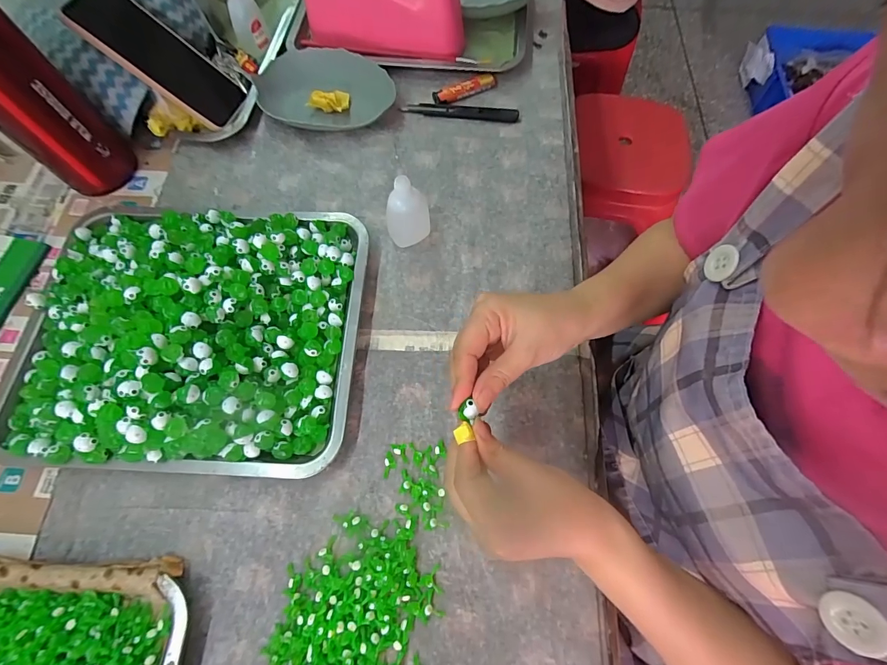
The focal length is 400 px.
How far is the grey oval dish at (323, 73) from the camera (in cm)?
48.3
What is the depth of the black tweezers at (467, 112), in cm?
48.3
